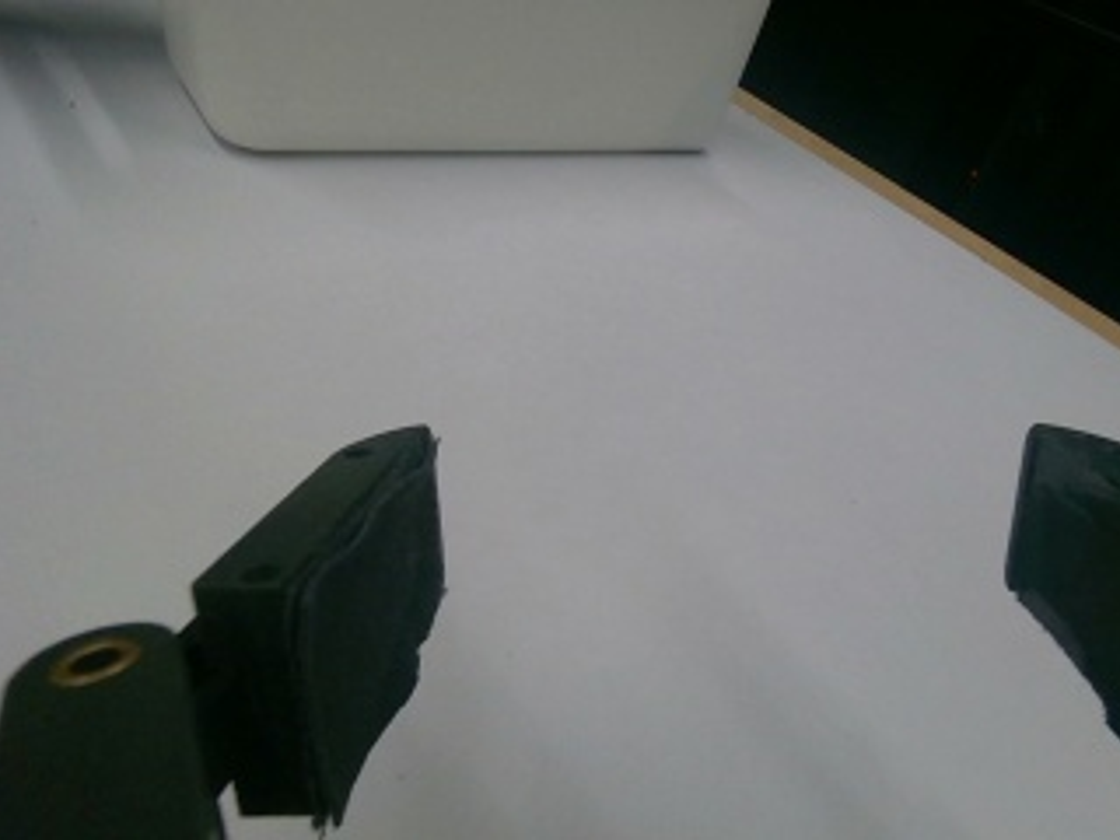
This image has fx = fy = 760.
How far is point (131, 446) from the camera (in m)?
0.183
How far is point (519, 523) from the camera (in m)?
0.199
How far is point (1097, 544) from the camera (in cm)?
8.3
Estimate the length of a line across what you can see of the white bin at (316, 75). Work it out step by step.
Actual size ≈ 26.0 cm
Edges: (180, 75), (736, 75)
Apparent size = 736 − 180 = 556 px
